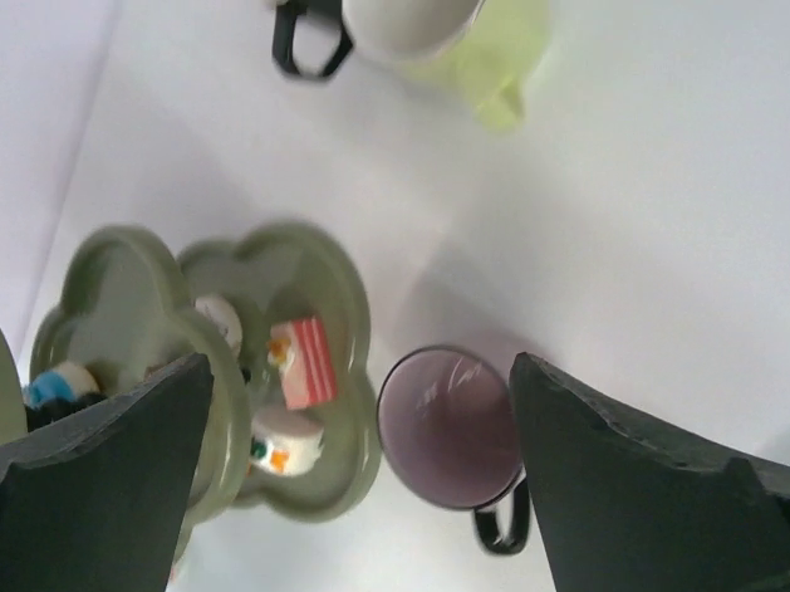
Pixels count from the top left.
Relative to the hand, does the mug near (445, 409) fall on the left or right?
It's right for the mug near (445, 409).
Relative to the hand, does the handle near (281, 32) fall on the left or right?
It's left for the handle near (281, 32).
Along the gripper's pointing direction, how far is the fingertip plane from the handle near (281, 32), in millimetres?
Roughly 245mm ahead of the tips.
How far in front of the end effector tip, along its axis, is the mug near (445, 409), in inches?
3.2in along the approach axis.
